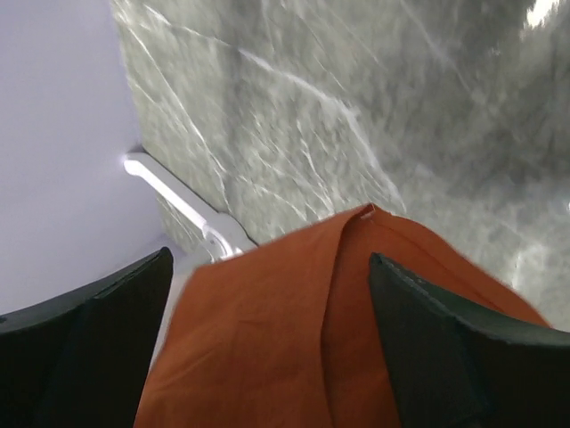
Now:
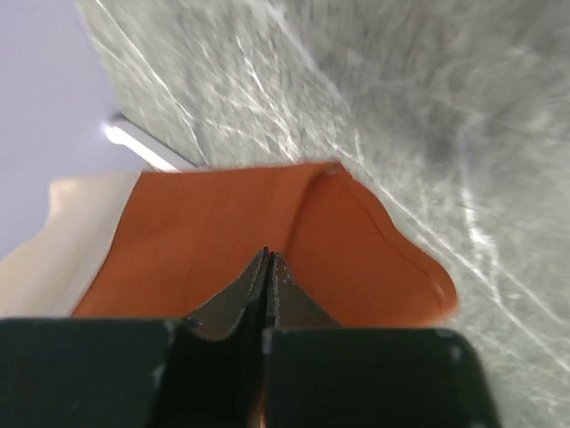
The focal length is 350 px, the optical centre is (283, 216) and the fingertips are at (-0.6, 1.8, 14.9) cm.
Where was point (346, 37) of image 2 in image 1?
[420, 152]
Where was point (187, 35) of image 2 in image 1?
[241, 104]
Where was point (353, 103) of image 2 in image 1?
[410, 205]
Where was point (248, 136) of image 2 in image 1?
[284, 201]
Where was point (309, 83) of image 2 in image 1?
[367, 177]
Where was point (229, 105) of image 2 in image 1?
[271, 171]
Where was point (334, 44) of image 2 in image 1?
[404, 154]
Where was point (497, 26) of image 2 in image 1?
out of view
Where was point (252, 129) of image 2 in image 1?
[291, 197]
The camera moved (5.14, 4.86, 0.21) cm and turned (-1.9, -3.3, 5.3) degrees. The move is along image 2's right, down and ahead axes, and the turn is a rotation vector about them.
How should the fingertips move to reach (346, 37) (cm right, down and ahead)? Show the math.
Match in image 1: (420, 152)
Lens distortion: small
With the camera's turn undone = (420, 152) rotated by (1.9, 3.3, -5.3) degrees = (438, 124)
Disparity in x = 438 - 346 = 92 px
Pixels from centre = 438 - 283 = 155 px
Depth = (focal length × move right - pixels from centre × move ahead) / disparity = (350 × 5.14 - 155 × 0.21) / 92 = (1799 - 32.55) / 92 = 1766.45 / 92 = 19.2 cm
Right of the camera = (x - centre x) × depth / focal length = (346 - 283) × 19.2 / 350 = 3.5 cm
Down from the camera = (y - centre y) × depth / focal length = (37 - 216) × 19.2 / 350 = -9.8 cm
From the fingertips = (right, down, depth) - fingertips = (3.5, -9.8, 19.2) - (-0.6, 1.8, 14.9) = (4.1, -11.6, 4.3) cm
Would the fingertips close on that exact spot? no
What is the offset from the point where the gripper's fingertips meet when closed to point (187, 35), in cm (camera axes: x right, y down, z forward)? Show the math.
Match in image 1: (241, 104)
Lens distortion: small
With the camera's turn undone = (241, 104) rotated by (1.9, 3.3, -5.3) degrees = (250, 95)
Disparity in x = 250 - 187 = 63 px
Pixels from centre = 250 - 283 = -33 px
Depth = (focal length × move right - pixels from centre × move ahead) / disparity = (350 × 5.14 - (-33) × 0.21) / 63 = (1799 - (-6.93)) / 63 = 1805.93 / 63 = 28.7 cm
Right of the camera ≈ -8.0 cm
Down from the camera ≈ -15.0 cm
From the fingertips = (right, down, depth) - fingertips = (-8.0, -15.0, 28.7) - (-0.6, 1.8, 14.9) = (-7.4, -16.8, 13.8) cm
Would the fingertips close on that exact spot? no
